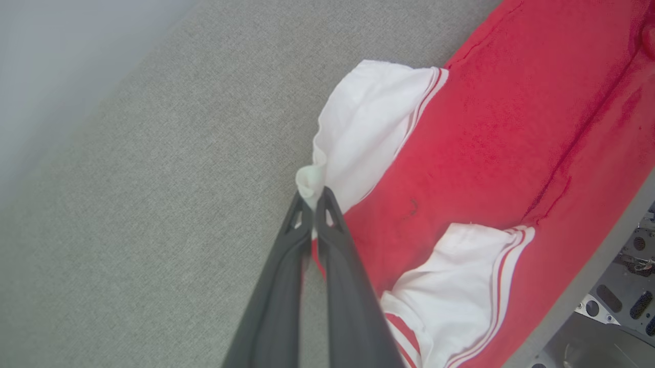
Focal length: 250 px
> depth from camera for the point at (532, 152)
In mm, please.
230 mm
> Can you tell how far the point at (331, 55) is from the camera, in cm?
25.2 cm
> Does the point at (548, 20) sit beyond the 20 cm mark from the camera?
Yes
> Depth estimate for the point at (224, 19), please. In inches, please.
10.9 in
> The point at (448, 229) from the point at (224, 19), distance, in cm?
32.0 cm
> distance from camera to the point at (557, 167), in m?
0.228 m
